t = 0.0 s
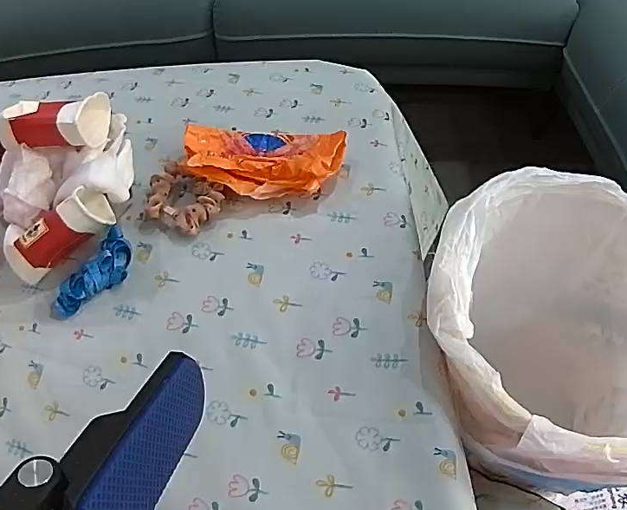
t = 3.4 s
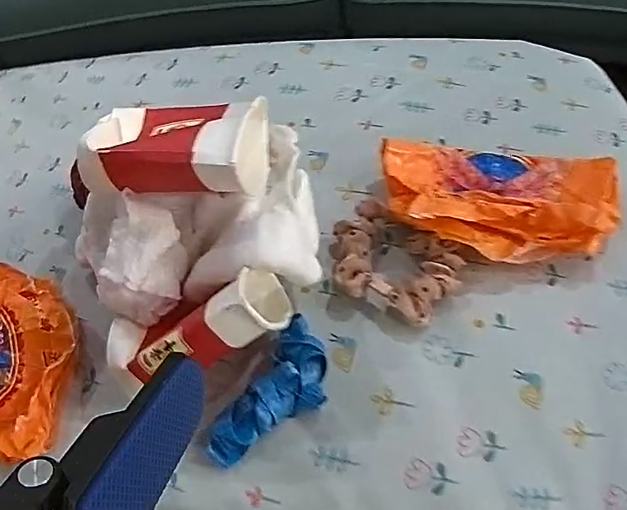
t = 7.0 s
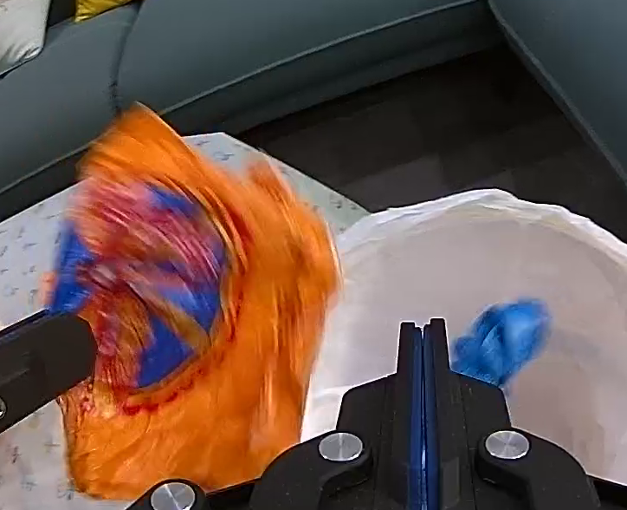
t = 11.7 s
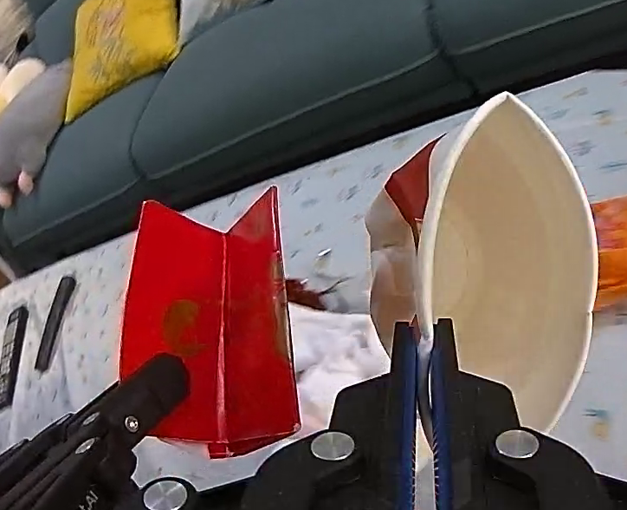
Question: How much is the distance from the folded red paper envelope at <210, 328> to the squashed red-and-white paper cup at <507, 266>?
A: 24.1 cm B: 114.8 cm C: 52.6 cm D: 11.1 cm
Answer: D: 11.1 cm

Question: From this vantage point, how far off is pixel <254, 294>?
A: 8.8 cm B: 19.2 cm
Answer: B: 19.2 cm

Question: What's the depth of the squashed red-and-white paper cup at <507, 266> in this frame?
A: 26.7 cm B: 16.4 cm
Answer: B: 16.4 cm

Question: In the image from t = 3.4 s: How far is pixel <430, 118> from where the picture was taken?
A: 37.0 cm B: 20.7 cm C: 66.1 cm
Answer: A: 37.0 cm

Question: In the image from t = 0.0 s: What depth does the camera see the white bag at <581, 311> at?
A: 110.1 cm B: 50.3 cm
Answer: B: 50.3 cm

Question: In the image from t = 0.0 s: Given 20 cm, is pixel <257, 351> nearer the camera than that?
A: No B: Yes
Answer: A: No

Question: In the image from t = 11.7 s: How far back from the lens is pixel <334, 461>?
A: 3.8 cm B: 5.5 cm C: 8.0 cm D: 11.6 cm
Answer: C: 8.0 cm

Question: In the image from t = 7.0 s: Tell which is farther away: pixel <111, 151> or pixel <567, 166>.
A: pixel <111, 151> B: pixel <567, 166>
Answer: B: pixel <567, 166>

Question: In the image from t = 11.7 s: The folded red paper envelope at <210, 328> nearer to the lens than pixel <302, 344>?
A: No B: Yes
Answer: B: Yes

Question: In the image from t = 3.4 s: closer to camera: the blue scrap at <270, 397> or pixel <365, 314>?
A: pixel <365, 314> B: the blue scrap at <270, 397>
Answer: B: the blue scrap at <270, 397>

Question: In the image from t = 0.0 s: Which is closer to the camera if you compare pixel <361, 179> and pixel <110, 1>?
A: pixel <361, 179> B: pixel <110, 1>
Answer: A: pixel <361, 179>

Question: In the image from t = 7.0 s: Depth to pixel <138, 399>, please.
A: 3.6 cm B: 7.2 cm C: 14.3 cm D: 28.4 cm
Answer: C: 14.3 cm

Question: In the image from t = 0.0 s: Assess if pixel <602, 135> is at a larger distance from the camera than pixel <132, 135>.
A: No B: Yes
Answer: B: Yes

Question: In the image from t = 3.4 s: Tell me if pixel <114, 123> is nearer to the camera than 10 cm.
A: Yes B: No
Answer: B: No

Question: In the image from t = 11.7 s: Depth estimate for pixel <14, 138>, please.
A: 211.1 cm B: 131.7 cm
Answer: B: 131.7 cm

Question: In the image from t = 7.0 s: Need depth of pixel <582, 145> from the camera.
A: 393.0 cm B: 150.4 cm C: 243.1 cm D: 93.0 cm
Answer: D: 93.0 cm

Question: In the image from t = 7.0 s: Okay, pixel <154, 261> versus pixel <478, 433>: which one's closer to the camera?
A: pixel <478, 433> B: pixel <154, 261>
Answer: A: pixel <478, 433>

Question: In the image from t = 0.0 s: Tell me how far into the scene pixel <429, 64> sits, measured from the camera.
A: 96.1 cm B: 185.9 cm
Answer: A: 96.1 cm

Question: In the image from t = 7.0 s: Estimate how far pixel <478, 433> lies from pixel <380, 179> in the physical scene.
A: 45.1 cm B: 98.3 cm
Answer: B: 98.3 cm

